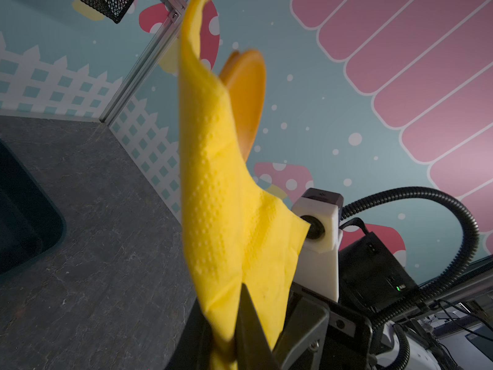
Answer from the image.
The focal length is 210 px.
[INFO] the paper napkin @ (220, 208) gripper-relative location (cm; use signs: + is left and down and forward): +0.0, -5.1, -0.8
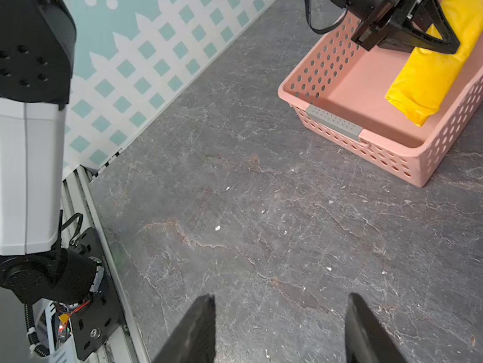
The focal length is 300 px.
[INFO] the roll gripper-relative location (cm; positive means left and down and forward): -18.2, +0.0, +27.9
